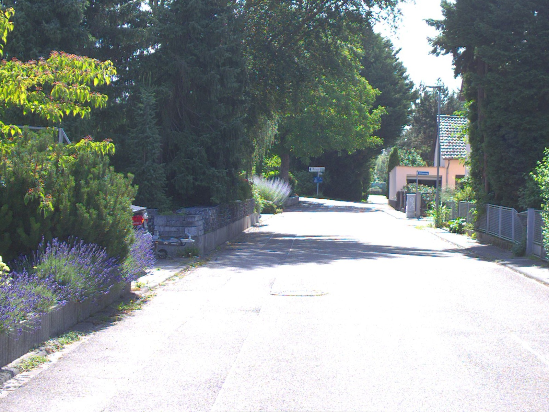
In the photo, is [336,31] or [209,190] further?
[336,31]

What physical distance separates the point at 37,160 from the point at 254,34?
17.4m

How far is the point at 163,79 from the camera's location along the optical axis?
28001 mm

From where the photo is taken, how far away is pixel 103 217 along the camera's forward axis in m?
12.5

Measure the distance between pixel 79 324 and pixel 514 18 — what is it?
2218 centimetres

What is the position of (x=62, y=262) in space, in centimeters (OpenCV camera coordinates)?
(-207, 55, 1155)

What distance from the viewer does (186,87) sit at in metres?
28.4

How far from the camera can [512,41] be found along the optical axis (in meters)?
30.7

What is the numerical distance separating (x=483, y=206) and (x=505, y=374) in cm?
2437

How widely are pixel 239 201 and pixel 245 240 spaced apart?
7.33ft

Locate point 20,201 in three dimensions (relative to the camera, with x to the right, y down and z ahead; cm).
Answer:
(-264, -4, 1221)

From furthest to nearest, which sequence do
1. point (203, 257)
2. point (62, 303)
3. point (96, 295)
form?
1. point (203, 257)
2. point (96, 295)
3. point (62, 303)

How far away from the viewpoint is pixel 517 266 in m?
22.4

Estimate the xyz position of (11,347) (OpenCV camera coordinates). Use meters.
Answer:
(-2.04, 1.09, 9.16)

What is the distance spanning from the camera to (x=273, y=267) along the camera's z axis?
781 inches

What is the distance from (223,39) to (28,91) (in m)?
15.4

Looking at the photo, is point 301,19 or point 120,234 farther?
point 301,19

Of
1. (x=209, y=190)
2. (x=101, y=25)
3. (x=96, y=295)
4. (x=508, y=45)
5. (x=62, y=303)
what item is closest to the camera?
(x=62, y=303)

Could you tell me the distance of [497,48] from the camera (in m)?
31.1

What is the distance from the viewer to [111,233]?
41.9ft

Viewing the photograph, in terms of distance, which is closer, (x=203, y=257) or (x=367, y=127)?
(x=203, y=257)

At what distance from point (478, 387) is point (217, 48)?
20.2 m

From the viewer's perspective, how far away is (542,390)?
8652 millimetres
